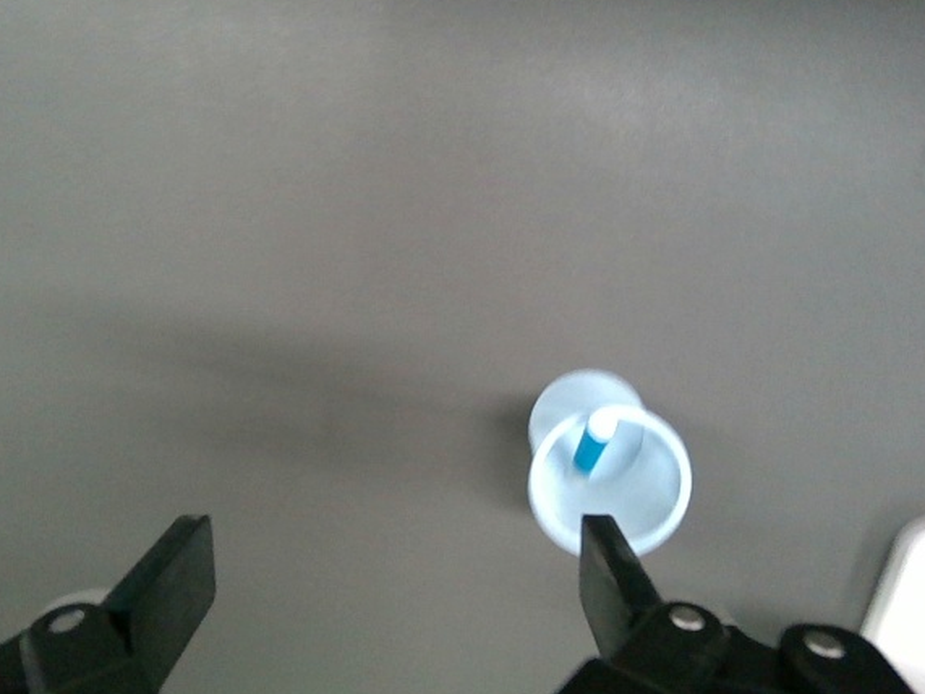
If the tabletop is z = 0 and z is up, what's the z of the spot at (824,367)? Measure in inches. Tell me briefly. Its height is 0.0 in.
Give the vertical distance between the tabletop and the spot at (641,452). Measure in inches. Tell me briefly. It's 1.4 in up.
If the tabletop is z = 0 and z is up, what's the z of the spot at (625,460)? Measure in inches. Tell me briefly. It's 1.0 in up.
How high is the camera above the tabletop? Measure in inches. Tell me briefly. The camera is at 17.3 in.
